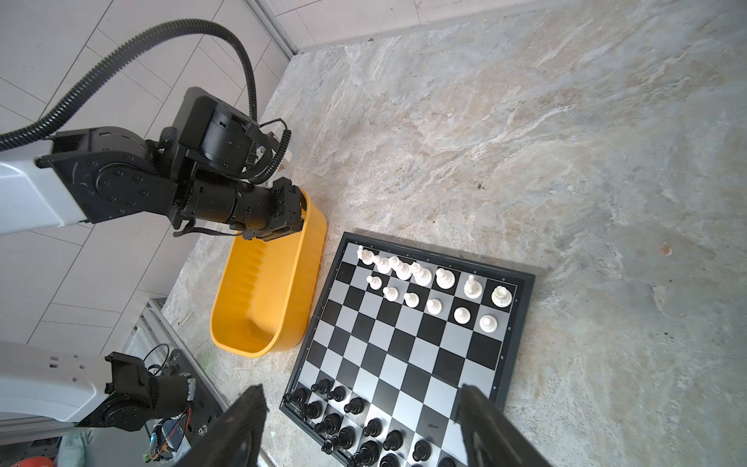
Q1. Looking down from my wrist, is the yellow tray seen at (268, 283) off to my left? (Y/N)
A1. Y

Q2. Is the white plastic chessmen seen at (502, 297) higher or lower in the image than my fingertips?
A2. higher

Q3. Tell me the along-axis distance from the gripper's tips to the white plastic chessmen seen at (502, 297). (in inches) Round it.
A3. approximately 6 inches

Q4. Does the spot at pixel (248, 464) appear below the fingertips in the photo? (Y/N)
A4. Y

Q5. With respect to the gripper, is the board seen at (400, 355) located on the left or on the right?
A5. right

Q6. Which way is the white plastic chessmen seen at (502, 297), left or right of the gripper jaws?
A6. right

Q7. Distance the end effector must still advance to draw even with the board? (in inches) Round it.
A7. approximately 6 inches

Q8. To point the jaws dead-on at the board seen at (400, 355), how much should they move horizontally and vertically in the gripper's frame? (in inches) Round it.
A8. 2 inches right, 6 inches down

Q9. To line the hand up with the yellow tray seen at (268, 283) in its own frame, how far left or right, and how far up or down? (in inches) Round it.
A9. 6 inches left, 7 inches down

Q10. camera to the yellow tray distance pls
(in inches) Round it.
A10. approximately 19 inches

